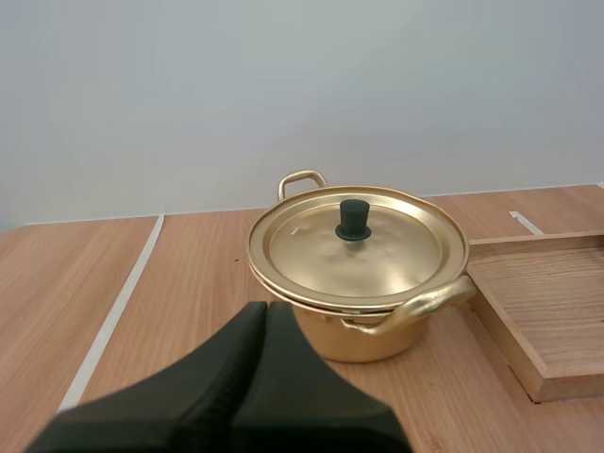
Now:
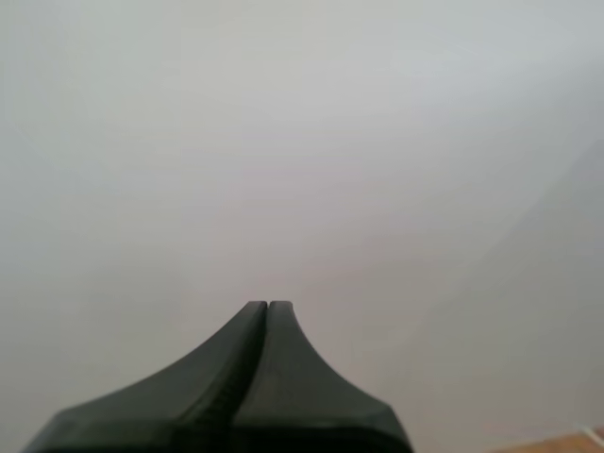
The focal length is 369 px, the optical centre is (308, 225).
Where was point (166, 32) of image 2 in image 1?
out of view
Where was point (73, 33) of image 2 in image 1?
out of view
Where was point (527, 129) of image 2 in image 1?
out of view
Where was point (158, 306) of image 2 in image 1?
out of view
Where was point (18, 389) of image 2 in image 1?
out of view
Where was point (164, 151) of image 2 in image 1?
out of view
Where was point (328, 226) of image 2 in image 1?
out of view
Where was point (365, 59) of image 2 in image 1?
out of view
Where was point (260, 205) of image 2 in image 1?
out of view
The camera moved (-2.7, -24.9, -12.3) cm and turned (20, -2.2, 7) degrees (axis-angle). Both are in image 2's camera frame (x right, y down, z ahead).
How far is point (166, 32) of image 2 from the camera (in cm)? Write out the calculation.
Match in image 1: out of view, so can't triangulate
Estimated depth ≈ 38.8 cm
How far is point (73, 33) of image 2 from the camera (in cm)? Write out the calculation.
Match in image 1: out of view, so can't triangulate
Estimated depth ≈ 37.8 cm
